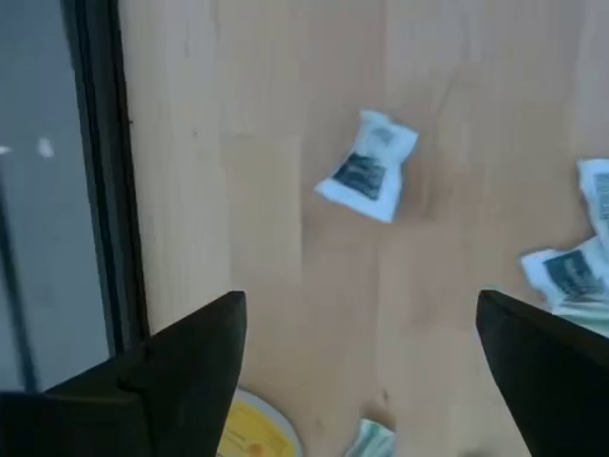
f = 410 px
> hey which is further back, the white-and-blue sachet at (368, 168) or the spot at (567, 434)
white-and-blue sachet at (368, 168)
> Is the camera more than 8.7 cm away from the spot at (543, 108)?
Yes
> From this vantage point, how far off is the spot at (264, 224) in cm? Leave out the unit.
25.2
> distance from camera to the spot at (439, 119) in cm? Leave out the unit.
21.3
> Quick sanity check: the spot at (407, 159) more than 50 cm out from the camera?
No
